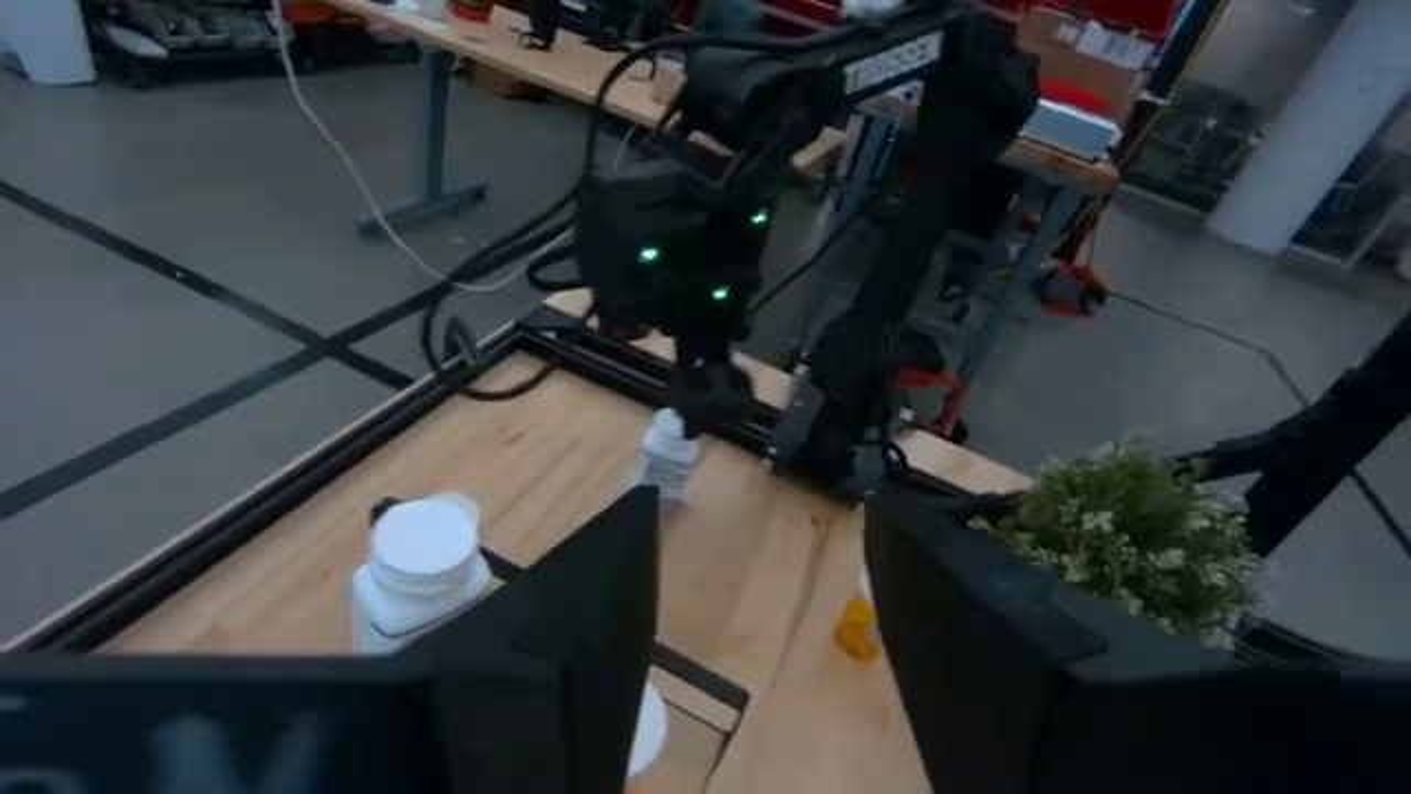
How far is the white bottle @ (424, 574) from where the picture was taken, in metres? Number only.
0.26
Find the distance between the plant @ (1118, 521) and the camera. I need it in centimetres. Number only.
51
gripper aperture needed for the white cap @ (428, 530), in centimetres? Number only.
4
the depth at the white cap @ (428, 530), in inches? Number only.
11
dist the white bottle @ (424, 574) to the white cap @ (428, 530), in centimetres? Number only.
2
